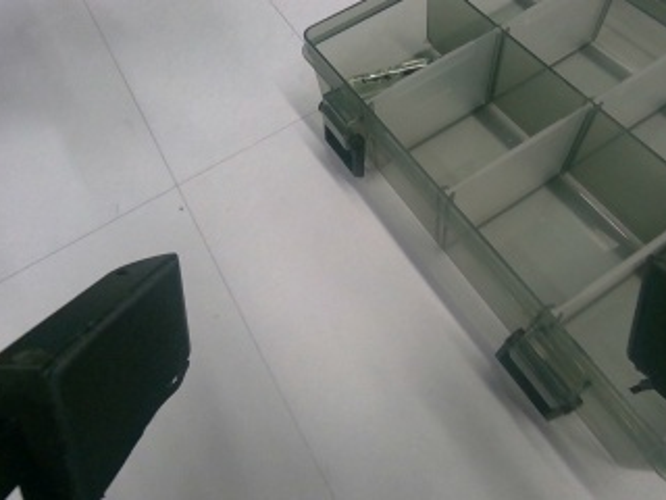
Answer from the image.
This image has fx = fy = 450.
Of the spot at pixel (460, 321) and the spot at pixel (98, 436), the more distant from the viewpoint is the spot at pixel (460, 321).
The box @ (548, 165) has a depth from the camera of 16.8 cm.
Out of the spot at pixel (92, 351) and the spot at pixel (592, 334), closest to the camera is the spot at pixel (92, 351).
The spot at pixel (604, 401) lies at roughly 11.3 cm from the camera.
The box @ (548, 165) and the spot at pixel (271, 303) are 12.0 cm apart.
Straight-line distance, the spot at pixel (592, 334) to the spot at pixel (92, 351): 15.6 cm.
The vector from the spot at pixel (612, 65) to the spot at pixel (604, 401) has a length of 16.7 cm.
